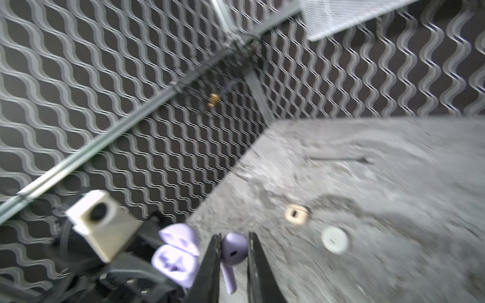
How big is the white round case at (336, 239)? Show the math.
Actual span ≈ 5.0 cm
Endpoints: (326, 248), (345, 232)
Span in pixels = √((345 - 326)² + (248 - 232)²) = 25 px
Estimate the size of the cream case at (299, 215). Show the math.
Actual span ≈ 5.6 cm
Endpoints: (285, 212), (308, 217)
Span in pixels = √((308 - 285)² + (217 - 212)²) = 24 px
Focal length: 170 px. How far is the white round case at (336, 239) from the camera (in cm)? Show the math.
Distance from the camera = focal length · actual span / span in pixels = 170 · 5.0 / 25 = 34.0 cm
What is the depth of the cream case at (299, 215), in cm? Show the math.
Distance from the camera = focal length · actual span / span in pixels = 170 · 5.6 / 24 = 39.7 cm
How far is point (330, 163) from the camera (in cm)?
51.0
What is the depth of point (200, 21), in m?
0.672
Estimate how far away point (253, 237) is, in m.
0.088
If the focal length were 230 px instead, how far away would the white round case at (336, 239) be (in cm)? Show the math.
Distance from the camera = focal length · actual span / span in pixels = 230 · 5.0 / 25 = 46.0 cm
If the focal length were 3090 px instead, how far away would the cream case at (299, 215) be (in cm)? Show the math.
Distance from the camera = focal length · actual span / span in pixels = 3090 · 5.6 / 24 = 721.0 cm
